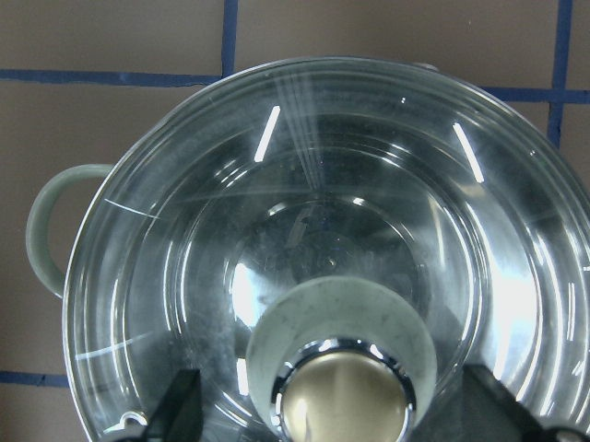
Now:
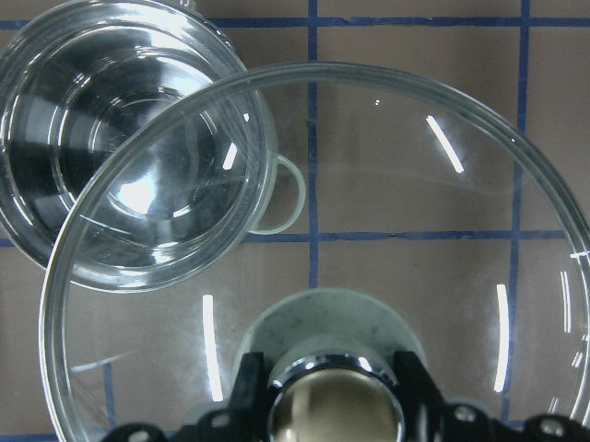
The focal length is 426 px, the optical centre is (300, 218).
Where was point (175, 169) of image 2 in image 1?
hidden
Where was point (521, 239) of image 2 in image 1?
out of view
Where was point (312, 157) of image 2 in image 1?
hidden
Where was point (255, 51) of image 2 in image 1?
hidden
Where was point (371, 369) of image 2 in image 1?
moved
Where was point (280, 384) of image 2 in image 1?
moved
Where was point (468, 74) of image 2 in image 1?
out of view
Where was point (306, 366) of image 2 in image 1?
moved
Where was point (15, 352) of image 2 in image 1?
out of view
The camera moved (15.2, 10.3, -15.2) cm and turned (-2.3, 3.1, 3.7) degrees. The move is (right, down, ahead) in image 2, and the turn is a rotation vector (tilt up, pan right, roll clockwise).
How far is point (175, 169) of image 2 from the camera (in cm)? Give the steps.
In image 1: hidden, so can't triangulate
Depth by eye ≈ 42.3 cm
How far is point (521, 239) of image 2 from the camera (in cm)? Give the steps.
In image 1: out of view, so can't triangulate
Depth by eye ≈ 49.7 cm
